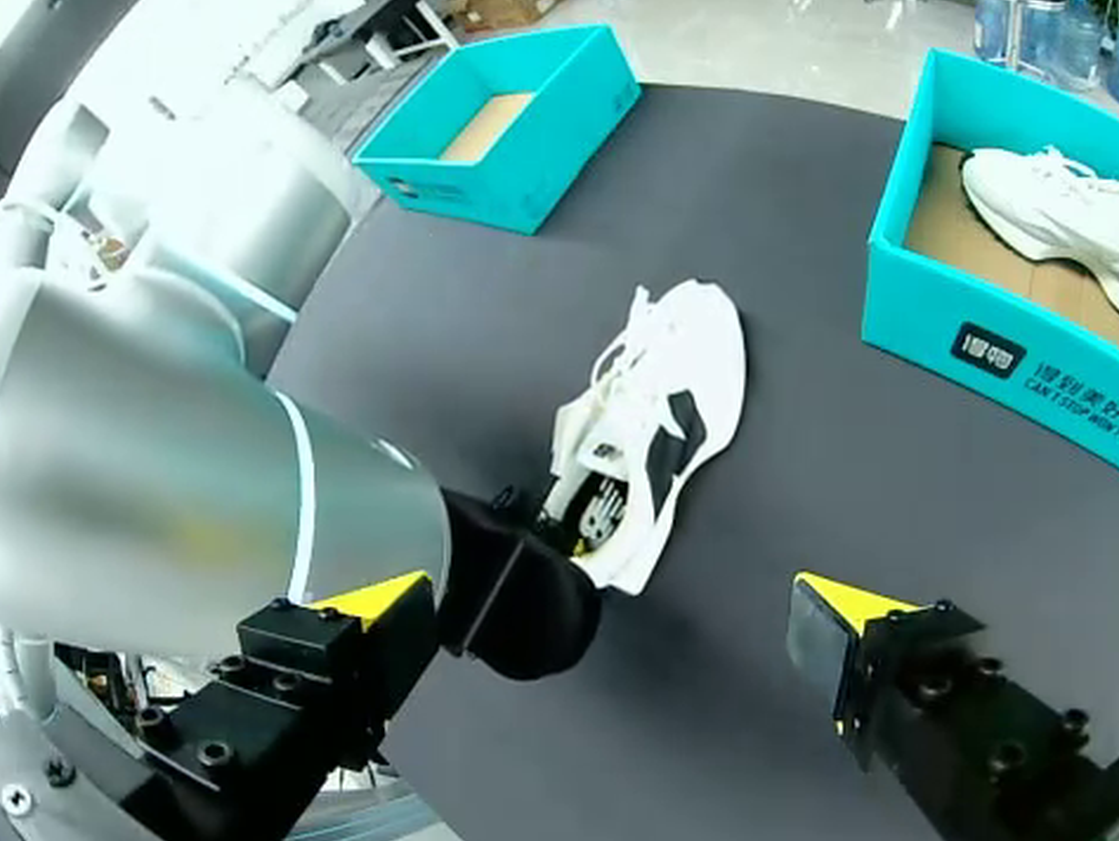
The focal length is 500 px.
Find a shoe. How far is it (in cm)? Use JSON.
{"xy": [659, 409], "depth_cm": 38.6}
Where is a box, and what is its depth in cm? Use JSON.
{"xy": [1028, 338], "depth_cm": 25.3}
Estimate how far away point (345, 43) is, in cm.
231.0
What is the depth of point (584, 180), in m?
0.625
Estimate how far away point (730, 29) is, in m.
1.878
